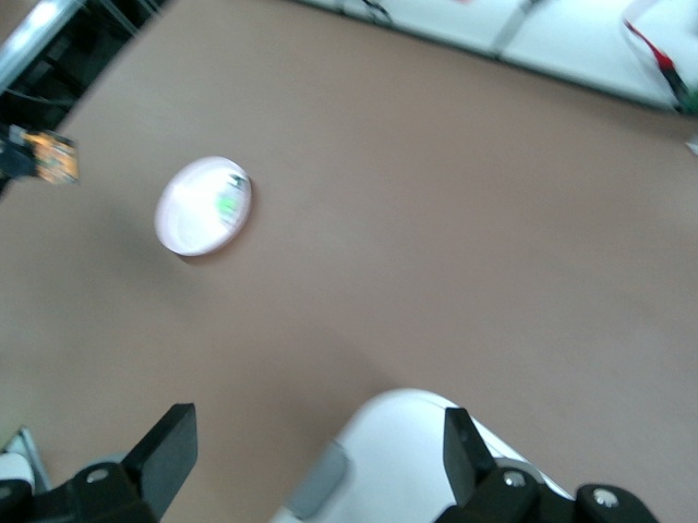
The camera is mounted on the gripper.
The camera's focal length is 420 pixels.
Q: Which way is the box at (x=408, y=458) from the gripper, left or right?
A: right
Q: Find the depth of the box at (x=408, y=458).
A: ~316 millimetres
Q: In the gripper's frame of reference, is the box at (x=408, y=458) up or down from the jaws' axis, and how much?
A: 104 millimetres down
